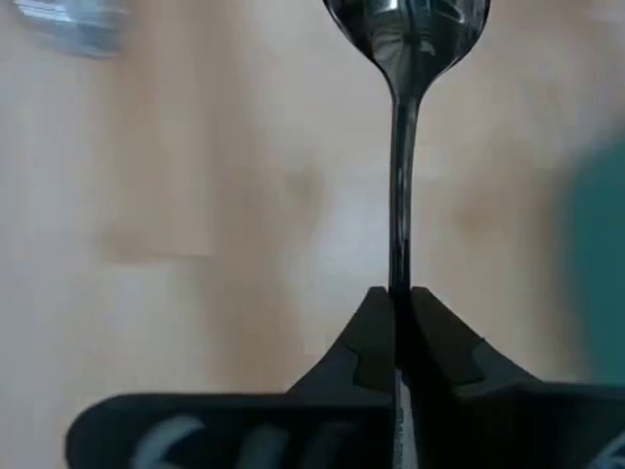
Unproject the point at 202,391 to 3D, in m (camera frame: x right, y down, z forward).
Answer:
(-0.052, 0.075, 0.206)

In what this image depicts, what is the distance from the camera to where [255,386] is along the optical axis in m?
0.208

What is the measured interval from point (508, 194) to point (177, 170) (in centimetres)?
18.5

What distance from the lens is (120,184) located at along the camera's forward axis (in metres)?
0.221

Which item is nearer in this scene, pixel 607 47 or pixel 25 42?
pixel 25 42

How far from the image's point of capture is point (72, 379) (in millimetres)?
203

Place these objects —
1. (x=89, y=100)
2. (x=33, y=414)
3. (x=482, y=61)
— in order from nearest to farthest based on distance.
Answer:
(x=33, y=414) → (x=89, y=100) → (x=482, y=61)

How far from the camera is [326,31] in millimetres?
247

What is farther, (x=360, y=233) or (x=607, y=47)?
(x=607, y=47)

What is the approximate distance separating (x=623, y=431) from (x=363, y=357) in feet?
0.134

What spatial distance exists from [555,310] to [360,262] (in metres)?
0.117

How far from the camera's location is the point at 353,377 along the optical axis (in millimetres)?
62

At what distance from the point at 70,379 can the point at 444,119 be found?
235mm

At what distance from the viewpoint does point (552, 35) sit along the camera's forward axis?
262mm

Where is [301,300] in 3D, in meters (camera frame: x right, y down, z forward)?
(-0.005, 0.034, 0.218)

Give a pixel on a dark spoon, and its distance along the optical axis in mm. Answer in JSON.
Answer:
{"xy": [401, 78], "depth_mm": 98}

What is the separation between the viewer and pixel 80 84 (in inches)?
8.98

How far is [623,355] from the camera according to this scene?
0.226 metres
